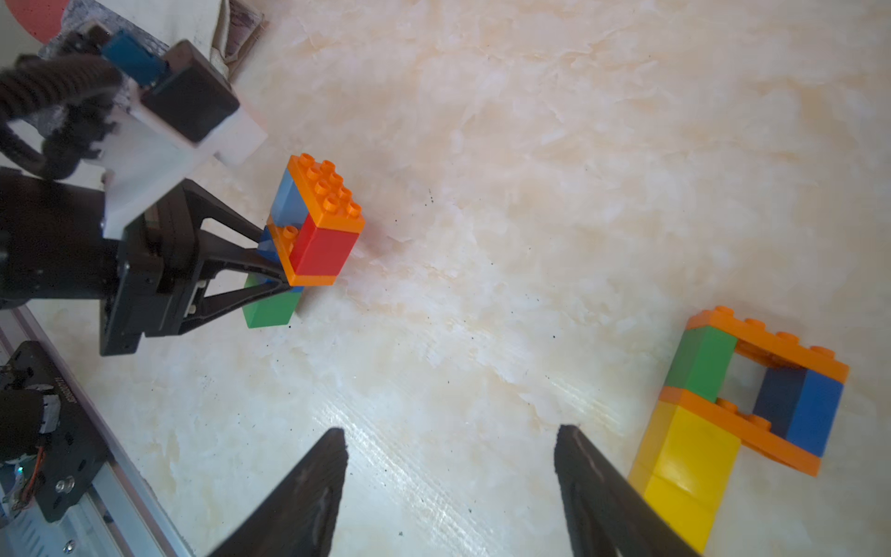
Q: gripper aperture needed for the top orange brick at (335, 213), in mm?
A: ~28 mm.
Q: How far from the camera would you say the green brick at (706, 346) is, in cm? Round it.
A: ~19 cm.
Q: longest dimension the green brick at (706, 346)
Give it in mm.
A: ~38 mm.
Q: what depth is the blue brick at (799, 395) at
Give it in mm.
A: ~170 mm.
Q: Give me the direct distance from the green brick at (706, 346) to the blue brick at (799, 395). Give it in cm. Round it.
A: ~5 cm.
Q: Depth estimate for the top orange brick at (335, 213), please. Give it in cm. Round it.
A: ~20 cm.
